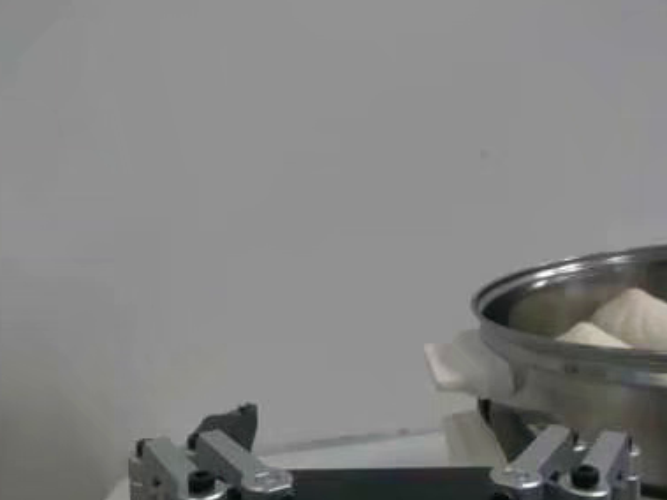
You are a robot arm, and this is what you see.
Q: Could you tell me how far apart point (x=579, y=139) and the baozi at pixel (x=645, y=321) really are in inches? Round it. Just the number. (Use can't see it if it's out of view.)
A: 12
